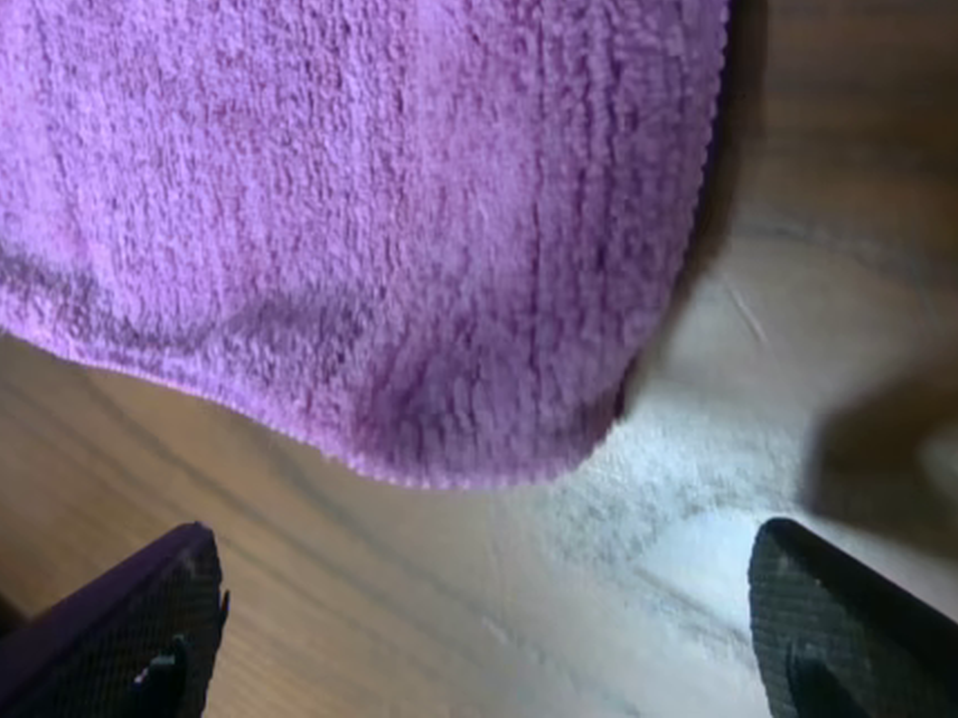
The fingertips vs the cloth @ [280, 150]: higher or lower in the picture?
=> In the picture, the fingertips appear lower than the cloth @ [280, 150].
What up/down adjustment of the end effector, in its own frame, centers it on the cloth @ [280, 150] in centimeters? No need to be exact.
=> 4 cm up.
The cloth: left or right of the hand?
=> Going by the photo, left.
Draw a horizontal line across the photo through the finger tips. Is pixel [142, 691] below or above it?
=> Pixel [142, 691] appears below the finger tips in the photo.
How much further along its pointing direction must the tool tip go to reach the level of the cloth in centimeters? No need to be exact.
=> The cloth is 7 cm ahead.
